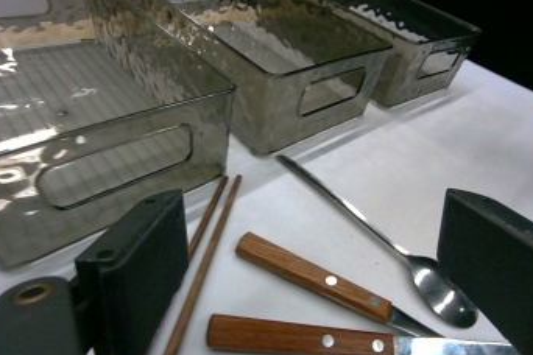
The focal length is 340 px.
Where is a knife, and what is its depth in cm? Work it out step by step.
Location: (257, 249)
Endpoints: (239, 241), (431, 335)
Apparent size = √((431 − 239)² + (335 − 241)²) = 214 px
Actual size ≈ 12.5 cm
Distance from the camera = focal length × actual size / apparent size = 340 × 12.5 / 214 = 19.9 cm
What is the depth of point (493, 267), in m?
0.078
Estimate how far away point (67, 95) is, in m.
0.296
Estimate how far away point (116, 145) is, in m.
0.178
